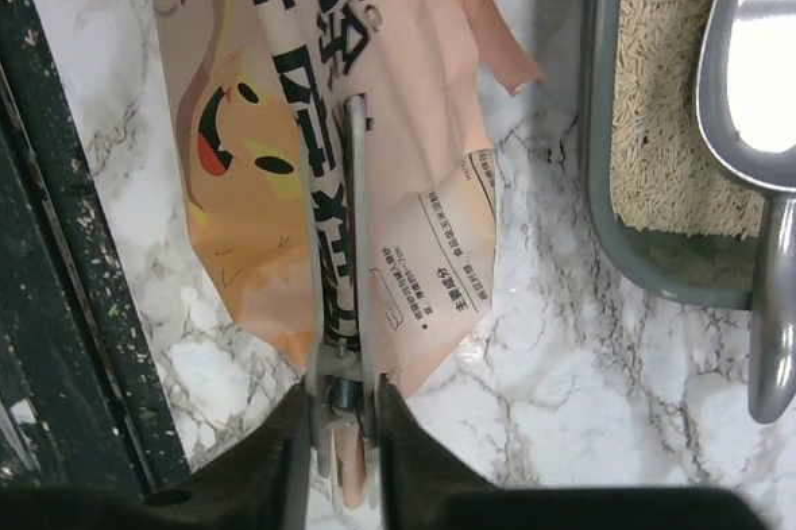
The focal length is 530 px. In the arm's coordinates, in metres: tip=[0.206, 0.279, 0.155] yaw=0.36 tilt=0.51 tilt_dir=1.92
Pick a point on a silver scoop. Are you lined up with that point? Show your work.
Silver scoop: at (746, 72)
Spot straight below the gripper: (346, 393)
Gap right in the image ≈ 0.167 m
Gap up in the image ≈ 0.091 m
Image right, in the arm's axes = (cos(yaw), sin(yaw)) = (cos(0.36), sin(0.36)) = (0.936, 0.352)
Image up, in the arm's axes = (-sin(yaw), cos(yaw)) = (-0.352, 0.936)
Move = gap right × image right + gap up × image up = 0.167 × (0.936, 0.352) + 0.091 × (-0.352, 0.936) = (0.124, 0.144) m
Goal = tip + move = (0.206, 0.279) + (0.124, 0.144) = (0.330, 0.423) m
Length of the move = √(0.124² + 0.144²) = 0.190 m
Lined up (within 0.02 m)? 0.190 ≥ 0.02, so no
